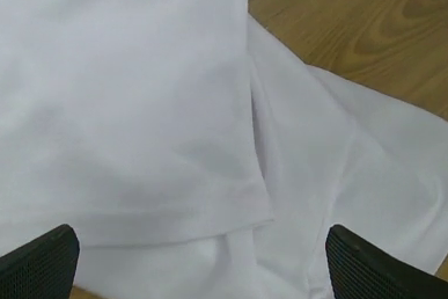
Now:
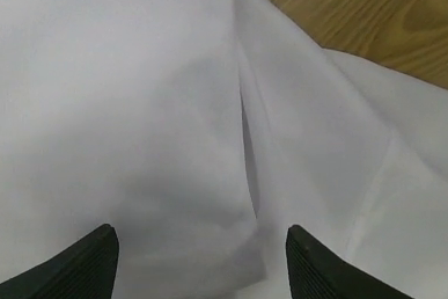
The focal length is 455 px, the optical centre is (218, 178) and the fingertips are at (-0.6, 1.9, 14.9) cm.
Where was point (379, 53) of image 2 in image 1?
[339, 68]
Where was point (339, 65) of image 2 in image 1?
[316, 76]
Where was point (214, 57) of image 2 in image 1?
[234, 68]
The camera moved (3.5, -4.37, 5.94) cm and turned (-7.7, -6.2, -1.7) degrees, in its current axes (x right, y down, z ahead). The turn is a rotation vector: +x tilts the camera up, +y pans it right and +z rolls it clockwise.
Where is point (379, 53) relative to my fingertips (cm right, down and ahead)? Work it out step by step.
In image 1: (339, 68)
Lens distortion: small
Without the rotation = (339, 68) rotated by (7.7, 6.2, 1.7) degrees = (405, 0)
Parallax in y = 0 − 53 = -53 px
Pixels from centre = 0 − 178 = -178 px
Depth = (focal length × move down − pixels from centre × move ahead) ÷ parallax = (455 × (-4.37) − (-178) × 5.94) ÷ (-53) = (-1988.35 − (-1057.32)) ÷ (-53) = -931.03 ÷ (-53) = 17.6 cm
Right of the camera = (x − centre x) × depth ÷ focal length = (379 − 218) × 17.6 ÷ 455 = 6.2 cm
Down from the camera = (y − centre y) × depth ÷ focal length = (53 − 178) × 17.6 ÷ 455 = -4.8 cm
From the fingertips = (right, down, depth) − fingertips = (6.2, -4.8, 17.6) − (-0.6, 1.9, 14.9) = (6.8, -6.7, 2.7) cm
If I closed now, would that point be between the fingertips? no
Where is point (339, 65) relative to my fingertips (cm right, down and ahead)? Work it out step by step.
In image 1: (316, 76)
Lens distortion: small
Without the rotation = (316, 76) rotated by (7.7, 6.2, 1.7) degrees = (378, 9)
Parallax in y = 9 − 65 = -56 px
Pixels from centre = 9 − 178 = -169 px
Depth = (focal length × move down − pixels from centre × move ahead) ÷ parallax = (455 × (-4.37) − (-169) × 5.94) ÷ (-56) = (-1988.35 − (-1003.86)) ÷ (-56) = -984.49 ÷ (-56) = 17.6 cm
Right of the camera = (x − centre x) × depth ÷ focal length = (339 − 218) × 17.6 ÷ 455 = 4.7 cm
Down from the camera = (y − centre y) × depth ÷ focal length = (65 − 178) × 17.6 ÷ 455 = -4.4 cm
From the fingertips = (right, down, depth) − fingertips = (4.7, -4.4, 17.6) − (-0.6, 1.9, 14.9) = (5.3, -6.3, 2.7) cm
If I closed now, would that point be between the fingertips? no
